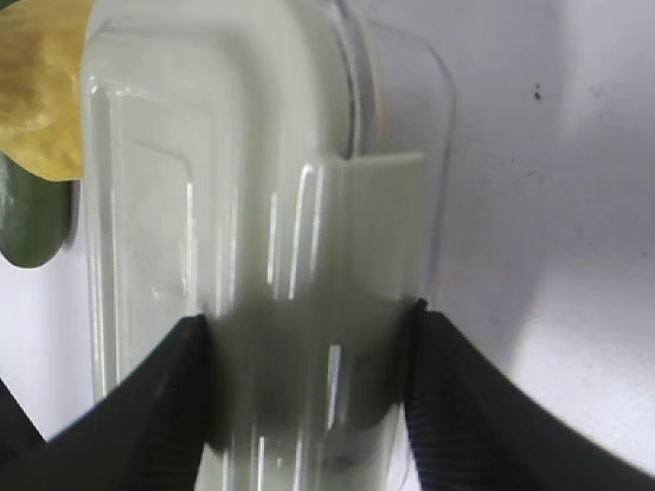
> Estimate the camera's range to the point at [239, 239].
~10.7 centimetres.
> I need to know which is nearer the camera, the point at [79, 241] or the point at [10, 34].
The point at [10, 34].
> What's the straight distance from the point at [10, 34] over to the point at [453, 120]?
~14.8 centimetres.
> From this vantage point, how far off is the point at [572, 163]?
~13.0 centimetres.
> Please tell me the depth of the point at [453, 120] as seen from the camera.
~14.9 centimetres.
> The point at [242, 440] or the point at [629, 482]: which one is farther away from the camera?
The point at [242, 440].
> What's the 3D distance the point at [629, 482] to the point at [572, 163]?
~8.1 centimetres.
